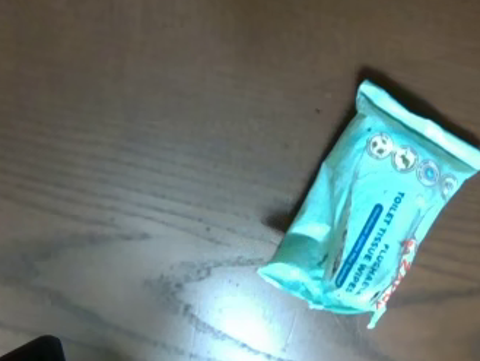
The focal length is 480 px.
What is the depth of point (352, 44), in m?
0.261
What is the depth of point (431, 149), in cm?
25.3
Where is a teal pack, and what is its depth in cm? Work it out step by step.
Pixel: (374, 203)
Opposite edges: (312, 307), (428, 116)
Size in the image = sqrt((428 - 312)**2 + (307 - 116)**2) = 223 px
True size ~ 12.3 cm
Depth = focal length * true size / size in the image = 480 * 12.3 / 223 = 26.5 cm
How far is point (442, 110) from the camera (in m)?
0.274
